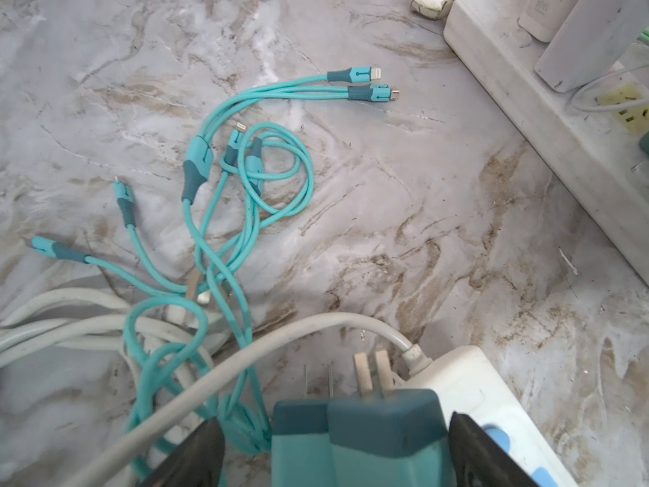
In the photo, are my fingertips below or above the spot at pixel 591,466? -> Above
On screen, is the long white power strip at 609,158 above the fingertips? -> Yes
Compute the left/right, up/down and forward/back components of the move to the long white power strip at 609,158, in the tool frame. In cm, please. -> 17.2 to the right, then 6.4 up, then 12.9 forward
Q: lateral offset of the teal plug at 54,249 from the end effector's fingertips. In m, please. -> 0.158 to the left
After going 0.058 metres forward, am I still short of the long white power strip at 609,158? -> Yes
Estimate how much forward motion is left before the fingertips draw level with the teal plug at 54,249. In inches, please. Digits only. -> 3.4
